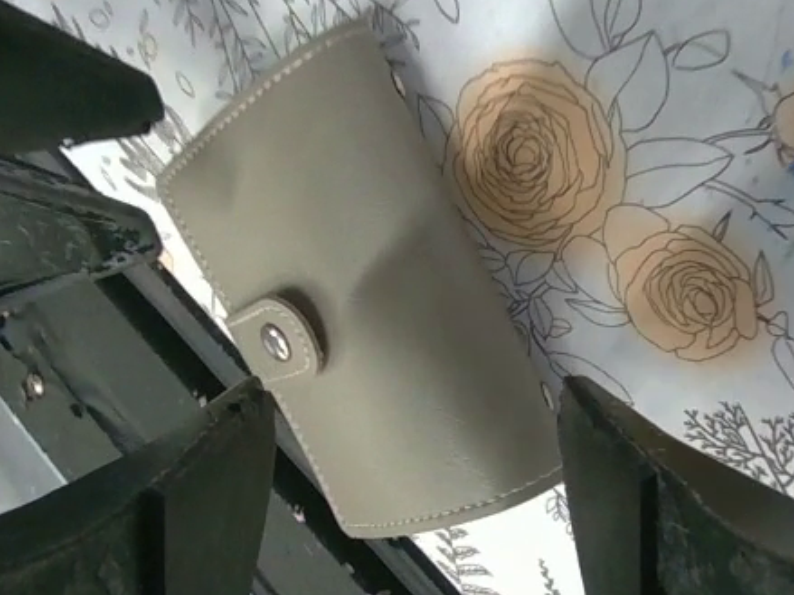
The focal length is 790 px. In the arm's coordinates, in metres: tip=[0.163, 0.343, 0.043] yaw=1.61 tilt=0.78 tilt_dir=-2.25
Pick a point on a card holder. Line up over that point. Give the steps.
Card holder: at (302, 188)
Going straight down, the gripper lands at: (464, 356)
Error right in the image ≈ -0.037 m
Error up in the image ≈ 0.030 m
Image right, in the arm's axes = (cos(yaw), sin(yaw)) = (cos(1.61), sin(1.61)) = (-0.039, 0.999)
Image up, in the arm's axes = (-sin(yaw), cos(yaw)) = (-0.999, -0.039)
Move = error right × image right + error up × image up = -0.037 × (-0.039, 0.999) + 0.030 × (-0.999, -0.039) = (-0.029, -0.038) m
Goal = tip + move = (0.163, 0.343) + (-0.029, -0.038) = (0.134, 0.305) m
Length of the move = √((-0.029)² + (-0.038)²) = 0.048 m
Lined up before moving (within 0.02 m)? 0.048 ≥ 0.02, so no
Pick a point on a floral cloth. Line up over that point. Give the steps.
Floral cloth: at (782, 71)
Going straight down, the gripper lands at: (464, 356)
Error right in the image ≈ 0.048 m
Error up in the image ≈ 0.058 m
Image right, in the arm's axes = (cos(yaw), sin(yaw)) = (cos(1.61), sin(1.61)) = (-0.039, 0.999)
Image up, in the arm's axes = (-sin(yaw), cos(yaw)) = (-0.999, -0.039)
Move = error right × image right + error up × image up = 0.048 × (-0.039, 0.999) + 0.058 × (-0.999, -0.039) = (-0.060, 0.046) m
Goal = tip + move = (0.163, 0.343) + (-0.060, 0.046) = (0.103, 0.389) m
Length of the move = √((-0.060)² + 0.046²) = 0.076 m
Lined up before moving (within 0.02 m)? 0.076 ≥ 0.02, so no
